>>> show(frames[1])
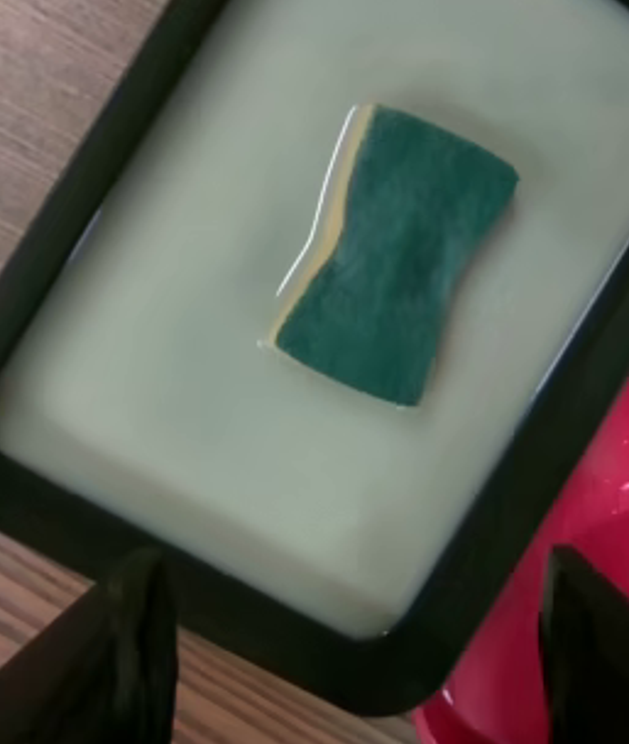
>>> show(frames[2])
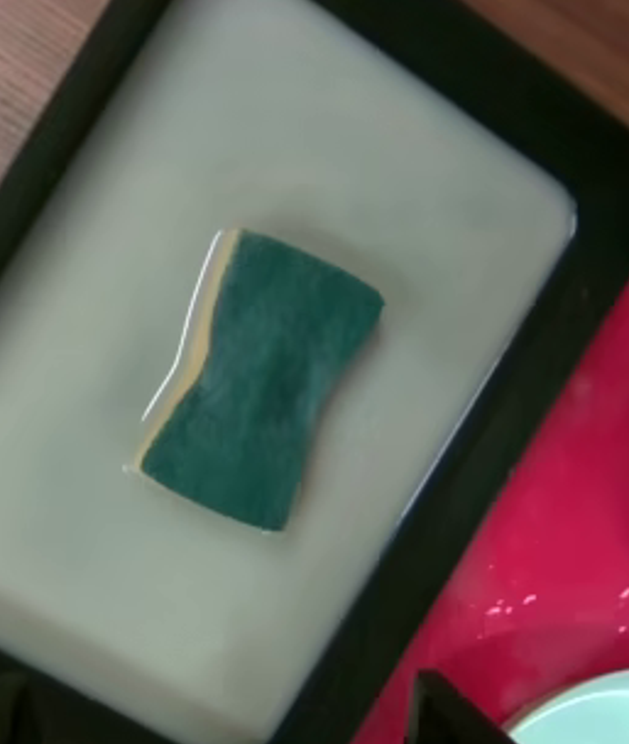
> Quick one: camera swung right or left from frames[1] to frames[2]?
right
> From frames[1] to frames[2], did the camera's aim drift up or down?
up
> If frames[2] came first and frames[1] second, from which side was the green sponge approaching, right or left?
left
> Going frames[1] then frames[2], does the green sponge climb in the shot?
no
